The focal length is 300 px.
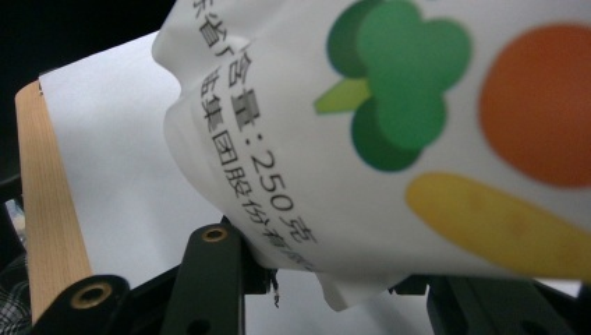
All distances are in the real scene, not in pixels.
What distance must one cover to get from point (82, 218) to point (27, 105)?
0.231 metres

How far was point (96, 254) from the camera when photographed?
0.518 ft

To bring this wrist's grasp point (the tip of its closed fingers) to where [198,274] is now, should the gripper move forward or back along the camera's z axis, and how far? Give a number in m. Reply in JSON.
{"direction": "back", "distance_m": 0.048}

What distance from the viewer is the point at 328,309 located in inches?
4.95

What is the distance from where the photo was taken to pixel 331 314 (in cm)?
12.4

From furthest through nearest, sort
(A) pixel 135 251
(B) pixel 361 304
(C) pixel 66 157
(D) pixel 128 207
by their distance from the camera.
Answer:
(C) pixel 66 157 > (D) pixel 128 207 > (A) pixel 135 251 > (B) pixel 361 304

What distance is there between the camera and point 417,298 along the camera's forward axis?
0.409 feet

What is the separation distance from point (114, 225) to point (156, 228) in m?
0.027

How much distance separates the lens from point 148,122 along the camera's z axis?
0.230 meters

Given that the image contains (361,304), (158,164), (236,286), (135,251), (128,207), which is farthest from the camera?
(158,164)

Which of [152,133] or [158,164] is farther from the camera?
[152,133]

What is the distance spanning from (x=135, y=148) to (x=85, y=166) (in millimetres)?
36

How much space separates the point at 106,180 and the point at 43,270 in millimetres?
62

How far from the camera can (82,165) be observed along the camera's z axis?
0.210 m

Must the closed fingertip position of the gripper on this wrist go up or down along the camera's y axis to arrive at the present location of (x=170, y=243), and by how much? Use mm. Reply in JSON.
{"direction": "down", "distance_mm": 31}

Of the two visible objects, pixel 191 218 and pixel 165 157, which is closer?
pixel 191 218

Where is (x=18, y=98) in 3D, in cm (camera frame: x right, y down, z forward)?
(-30.5, -7.7, 33.3)

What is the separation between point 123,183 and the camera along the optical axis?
0.624 feet

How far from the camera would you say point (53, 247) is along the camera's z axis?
0.620 feet

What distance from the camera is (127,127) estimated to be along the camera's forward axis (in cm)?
23.1

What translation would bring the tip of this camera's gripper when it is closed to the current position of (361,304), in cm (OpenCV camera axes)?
(1.9, 4.9, 1.3)

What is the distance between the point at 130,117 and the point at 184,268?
213mm

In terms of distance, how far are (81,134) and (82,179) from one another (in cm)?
5.6

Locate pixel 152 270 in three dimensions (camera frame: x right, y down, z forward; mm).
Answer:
(-69, 50, 147)

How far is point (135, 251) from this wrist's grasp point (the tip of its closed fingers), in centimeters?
10.7

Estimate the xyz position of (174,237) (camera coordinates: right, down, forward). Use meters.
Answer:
(-0.063, 0.037, 0.159)

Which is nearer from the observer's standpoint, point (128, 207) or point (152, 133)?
point (128, 207)
